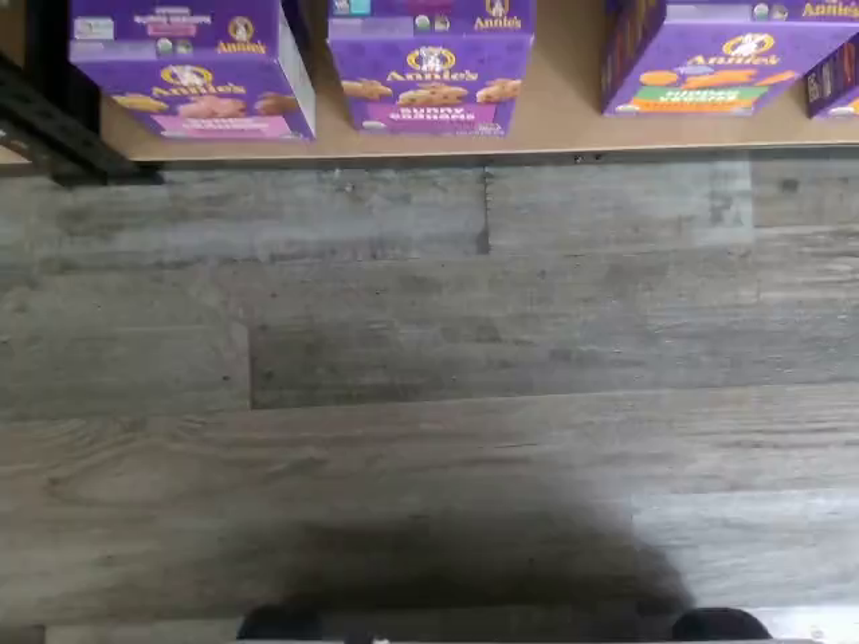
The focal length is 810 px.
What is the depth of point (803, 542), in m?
0.781
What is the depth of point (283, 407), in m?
0.792
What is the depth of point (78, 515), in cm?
78.4
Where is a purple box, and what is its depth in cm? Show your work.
Location: (424, 66)
Endpoints: (337, 68), (525, 68)
Size in the image = 525 - 337 = 188 px
True size ≈ 13.6 cm
Depth = focal length × true size / size in the image = 810 × 13.6 / 188 = 58.6 cm
